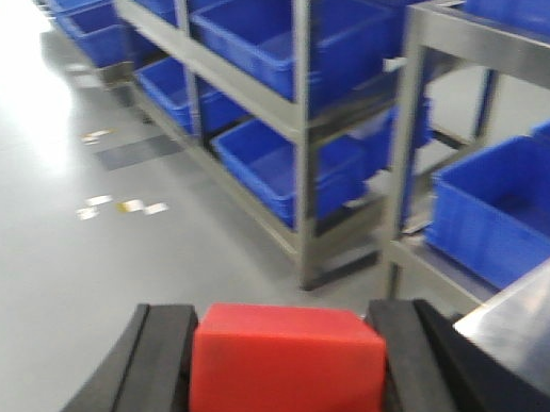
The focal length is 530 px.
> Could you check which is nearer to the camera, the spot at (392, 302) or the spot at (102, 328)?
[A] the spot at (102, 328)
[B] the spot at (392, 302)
B
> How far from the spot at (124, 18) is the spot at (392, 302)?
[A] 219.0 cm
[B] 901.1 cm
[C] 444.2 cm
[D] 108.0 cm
A
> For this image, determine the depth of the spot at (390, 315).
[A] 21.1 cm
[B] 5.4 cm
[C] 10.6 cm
C
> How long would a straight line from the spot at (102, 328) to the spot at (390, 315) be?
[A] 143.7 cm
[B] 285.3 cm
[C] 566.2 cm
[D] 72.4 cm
A
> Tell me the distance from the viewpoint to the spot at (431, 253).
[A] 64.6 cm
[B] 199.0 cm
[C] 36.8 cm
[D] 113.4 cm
D
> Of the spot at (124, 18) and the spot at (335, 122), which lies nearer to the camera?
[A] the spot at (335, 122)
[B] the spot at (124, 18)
A
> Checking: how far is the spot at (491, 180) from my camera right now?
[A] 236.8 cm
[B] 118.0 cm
B
